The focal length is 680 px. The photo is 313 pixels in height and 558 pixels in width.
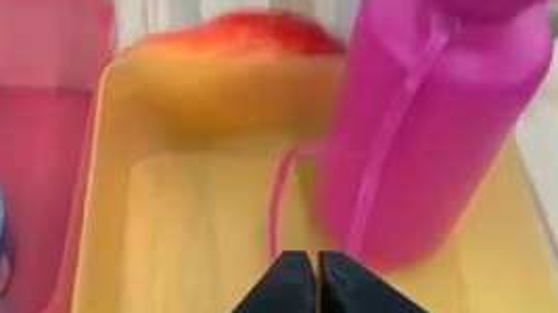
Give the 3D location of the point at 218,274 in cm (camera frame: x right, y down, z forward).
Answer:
(-3.0, 5.7, 32.8)

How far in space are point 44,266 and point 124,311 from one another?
4.5 centimetres

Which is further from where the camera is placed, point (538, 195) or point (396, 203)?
point (538, 195)

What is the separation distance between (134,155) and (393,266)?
145 millimetres

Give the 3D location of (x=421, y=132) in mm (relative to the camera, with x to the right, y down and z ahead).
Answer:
(53, -9, 256)

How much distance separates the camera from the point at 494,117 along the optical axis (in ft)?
0.83

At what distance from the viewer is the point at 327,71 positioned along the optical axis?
0.33m

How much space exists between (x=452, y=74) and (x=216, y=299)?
6.13 inches

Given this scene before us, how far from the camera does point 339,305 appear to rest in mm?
86

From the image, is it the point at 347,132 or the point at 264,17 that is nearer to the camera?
the point at 347,132

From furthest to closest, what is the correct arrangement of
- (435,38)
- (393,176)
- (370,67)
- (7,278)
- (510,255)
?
(510,255) → (7,278) → (393,176) → (370,67) → (435,38)

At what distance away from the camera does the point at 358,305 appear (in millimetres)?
83

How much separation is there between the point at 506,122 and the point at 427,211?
0.193ft

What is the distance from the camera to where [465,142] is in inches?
10.27

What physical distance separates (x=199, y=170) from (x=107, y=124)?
67 mm

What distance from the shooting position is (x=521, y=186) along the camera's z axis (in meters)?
0.38

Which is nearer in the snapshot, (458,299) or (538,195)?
(458,299)

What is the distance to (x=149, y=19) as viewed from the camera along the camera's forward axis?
42.8 cm

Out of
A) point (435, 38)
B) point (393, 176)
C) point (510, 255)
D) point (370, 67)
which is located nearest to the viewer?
point (435, 38)

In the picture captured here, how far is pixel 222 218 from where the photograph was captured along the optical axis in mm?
347

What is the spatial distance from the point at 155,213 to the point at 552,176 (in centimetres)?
22.3

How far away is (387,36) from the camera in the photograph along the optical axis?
0.801 feet

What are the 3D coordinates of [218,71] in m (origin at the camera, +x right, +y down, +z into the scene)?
(-0.030, -0.042, 0.336)
